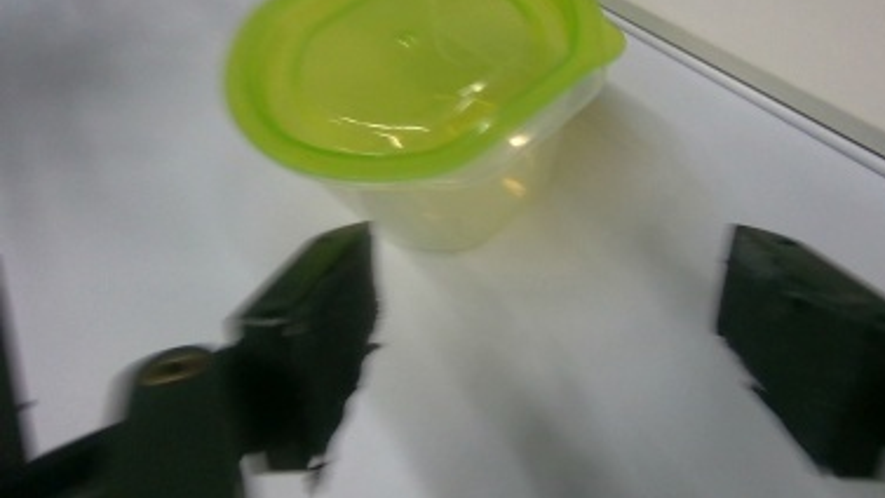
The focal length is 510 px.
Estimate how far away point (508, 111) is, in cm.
11.9
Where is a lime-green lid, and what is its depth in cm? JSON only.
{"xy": [409, 52], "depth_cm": 14.4}
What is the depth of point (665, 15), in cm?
20.7
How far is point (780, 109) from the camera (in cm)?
18.5
